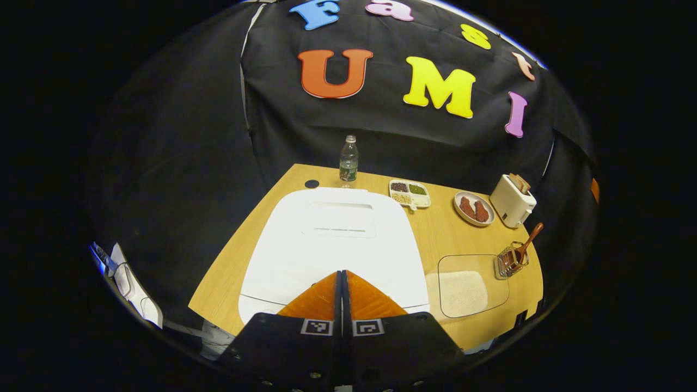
In three-dimensional space, how far apart are point (204, 248) and point (428, 151)? Roughly is fine.
~123 cm
Give me the depth of point (422, 304). Roughly is fine.
~15 cm
What's the camera depth reading for point (428, 151)? Roughly is fine.
~72 cm
From the camera, how far is point (408, 195)? Roughly is fine.
~60 cm
Verify: point (452, 292) has smaller depth from the camera than point (204, 248).
yes
Point (452, 292) and point (408, 195): distance? Roughly is fine.
~40 cm
what is distance of point (359, 139) to the camera
Roughly is fine.
~73 cm
Tell me the distance from the camera to point (260, 98). Roughly is fine.
~61 cm
